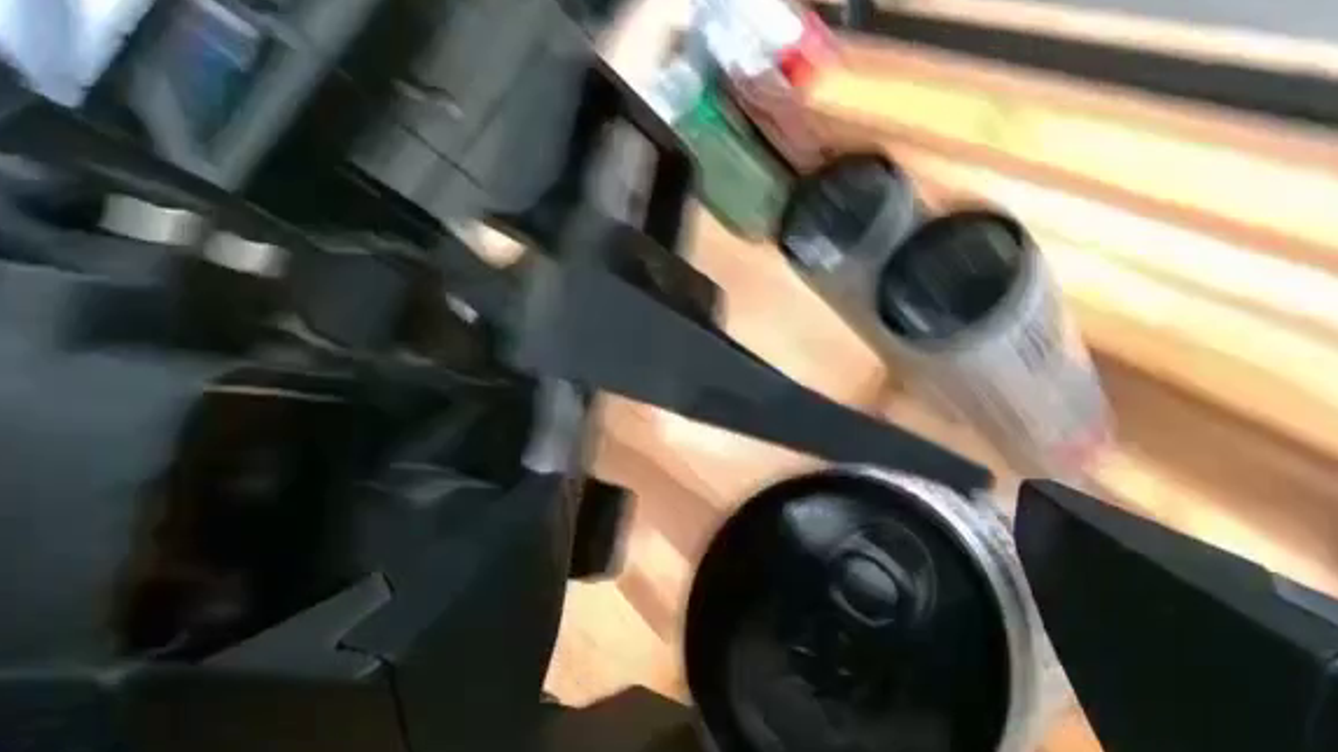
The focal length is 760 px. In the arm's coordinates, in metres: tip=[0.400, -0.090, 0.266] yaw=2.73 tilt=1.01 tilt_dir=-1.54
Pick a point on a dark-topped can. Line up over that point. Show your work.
Dark-topped can: pixel (855, 636)
Spot straight below the gripper: (870, 534)
Error right in the picture ~ -0.007 m
Error up in the picture ~ -0.015 m
Picture right, in the arm's axes = (cos(yaw), sin(yaw)) = (cos(2.73), sin(2.73)) = (-0.916, 0.400)
Picture up, in the arm's axes = (-sin(yaw), cos(yaw)) = (-0.400, -0.916)
Move = error right * picture right + error up * picture up = -0.007 * (-0.916, 0.400) + (-0.015) * (-0.400, -0.916) = (0.012, 0.011) m
New position = tip + move = (0.400, -0.090) + (0.012, 0.011) = (0.412, -0.079) m
Length of the move = sqrt(0.012**2 + 0.011**2) = 0.016 m
Already lined up (within 0.02 m)? 0.016 < 0.02, so yes
